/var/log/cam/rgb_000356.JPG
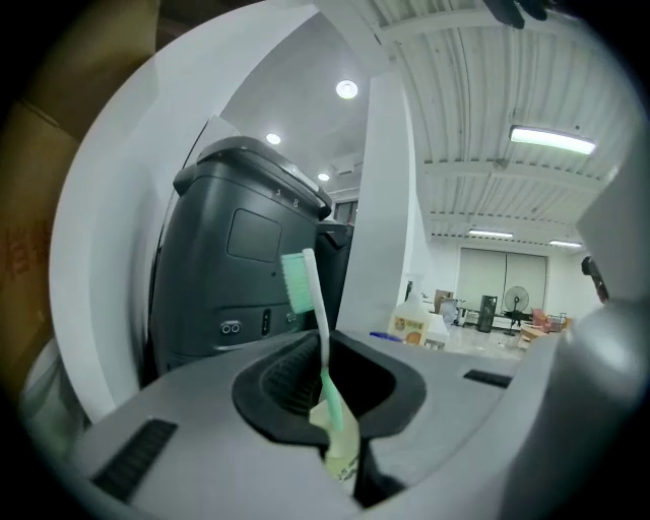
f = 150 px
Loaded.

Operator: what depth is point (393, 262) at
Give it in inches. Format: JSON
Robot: {"value_in": 22.7}
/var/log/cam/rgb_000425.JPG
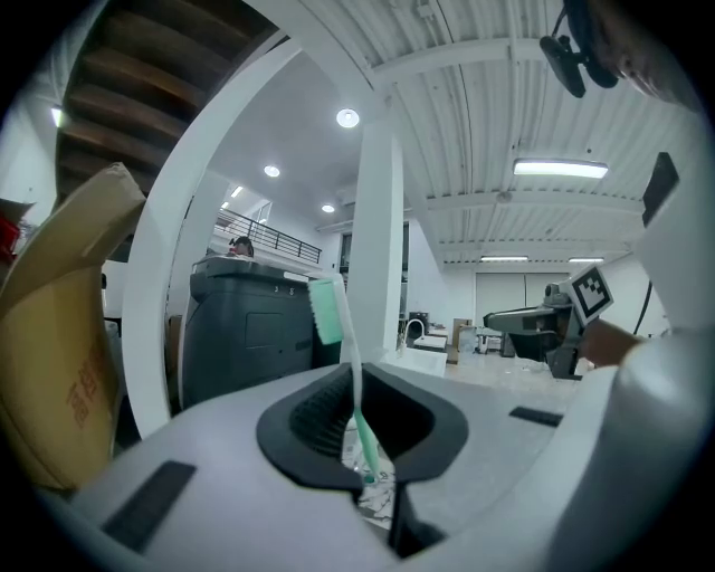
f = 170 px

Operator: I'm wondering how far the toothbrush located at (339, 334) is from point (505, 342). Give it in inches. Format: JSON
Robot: {"value_in": 236.1}
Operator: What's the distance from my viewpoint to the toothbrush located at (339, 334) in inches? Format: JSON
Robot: {"value_in": 3.9}
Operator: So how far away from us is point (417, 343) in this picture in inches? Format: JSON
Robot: {"value_in": 86.9}
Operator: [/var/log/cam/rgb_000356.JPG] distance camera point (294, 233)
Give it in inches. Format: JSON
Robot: {"value_in": 21.1}
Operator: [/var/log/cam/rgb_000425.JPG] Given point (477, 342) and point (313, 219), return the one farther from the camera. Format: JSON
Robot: {"value": "point (313, 219)"}
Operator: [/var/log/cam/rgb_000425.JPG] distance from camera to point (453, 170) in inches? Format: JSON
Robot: {"value_in": 67.8}
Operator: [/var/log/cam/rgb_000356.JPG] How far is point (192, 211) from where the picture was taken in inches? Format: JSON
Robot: {"value_in": 12.2}
